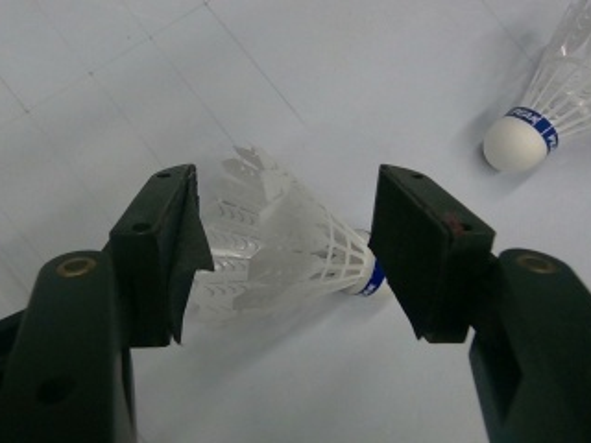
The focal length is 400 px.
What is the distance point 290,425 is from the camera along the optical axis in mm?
160

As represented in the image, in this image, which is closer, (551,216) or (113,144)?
(113,144)

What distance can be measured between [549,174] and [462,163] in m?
0.047

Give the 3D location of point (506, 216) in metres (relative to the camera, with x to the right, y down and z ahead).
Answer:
(0.099, -0.002, 0.196)

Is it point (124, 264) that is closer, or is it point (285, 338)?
point (124, 264)

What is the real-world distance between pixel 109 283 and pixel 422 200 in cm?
6.7

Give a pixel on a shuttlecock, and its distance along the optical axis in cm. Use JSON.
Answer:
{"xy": [283, 246], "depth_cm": 12.2}

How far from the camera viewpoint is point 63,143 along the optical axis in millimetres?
156

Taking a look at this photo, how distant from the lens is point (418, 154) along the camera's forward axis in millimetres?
191

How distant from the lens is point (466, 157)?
0.196 metres

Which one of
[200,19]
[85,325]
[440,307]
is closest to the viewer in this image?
[85,325]

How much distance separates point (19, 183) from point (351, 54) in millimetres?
155

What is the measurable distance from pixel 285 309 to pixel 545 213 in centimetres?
13.6

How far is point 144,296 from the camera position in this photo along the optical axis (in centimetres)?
7.8

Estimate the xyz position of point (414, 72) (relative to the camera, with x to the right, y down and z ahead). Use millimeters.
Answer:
(57, -72, 197)

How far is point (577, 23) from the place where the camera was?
17.7 cm

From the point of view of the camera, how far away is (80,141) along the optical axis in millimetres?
158

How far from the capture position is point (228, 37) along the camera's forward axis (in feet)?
0.586
